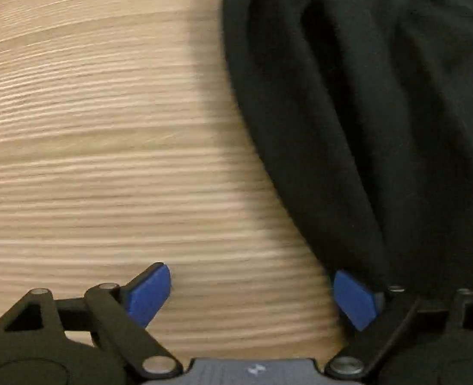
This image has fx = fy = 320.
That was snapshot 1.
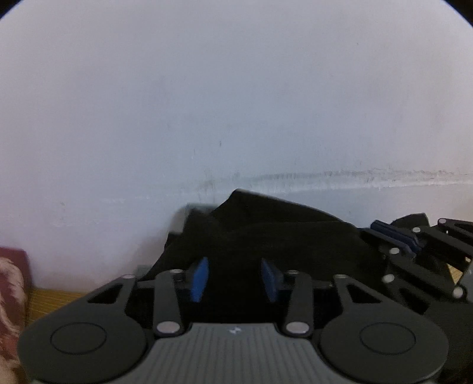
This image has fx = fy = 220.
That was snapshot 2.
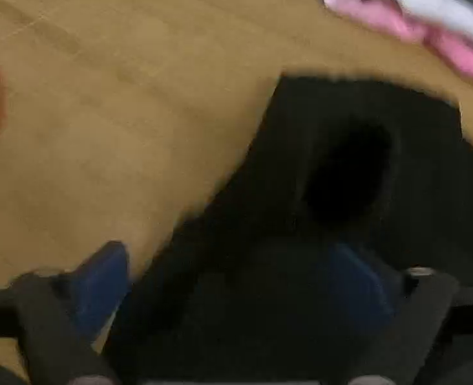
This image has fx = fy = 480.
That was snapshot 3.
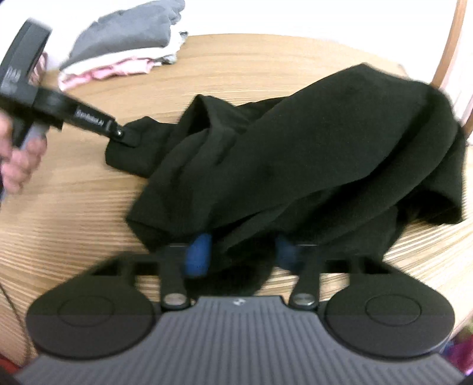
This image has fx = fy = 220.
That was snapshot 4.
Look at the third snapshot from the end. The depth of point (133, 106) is 17 cm.
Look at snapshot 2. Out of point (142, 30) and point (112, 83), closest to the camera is point (142, 30).
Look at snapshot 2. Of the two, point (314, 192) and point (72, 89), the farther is point (314, 192).
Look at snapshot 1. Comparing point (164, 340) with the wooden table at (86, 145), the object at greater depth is the wooden table at (86, 145).
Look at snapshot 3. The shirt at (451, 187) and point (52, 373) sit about 29 cm from each other.
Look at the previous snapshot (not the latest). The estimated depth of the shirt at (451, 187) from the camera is 30 cm.
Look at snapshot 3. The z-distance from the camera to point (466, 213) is 29 cm.
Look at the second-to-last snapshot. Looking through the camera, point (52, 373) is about 6 cm away.
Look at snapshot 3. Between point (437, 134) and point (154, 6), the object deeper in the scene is point (154, 6).
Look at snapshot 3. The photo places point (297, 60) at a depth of 38 cm.
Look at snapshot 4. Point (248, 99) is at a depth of 32 cm.
